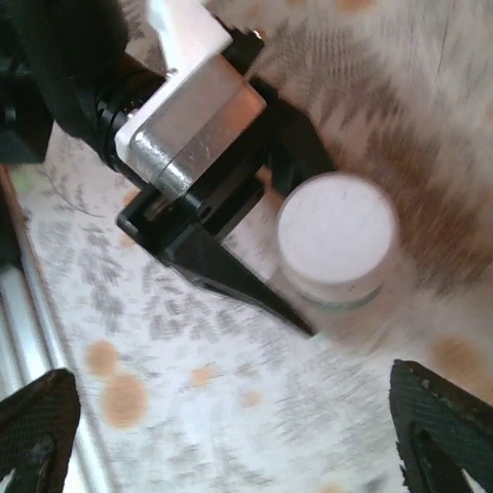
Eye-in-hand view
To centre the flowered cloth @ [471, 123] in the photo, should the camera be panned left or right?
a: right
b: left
a
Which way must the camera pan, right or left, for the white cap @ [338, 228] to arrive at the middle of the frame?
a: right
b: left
a
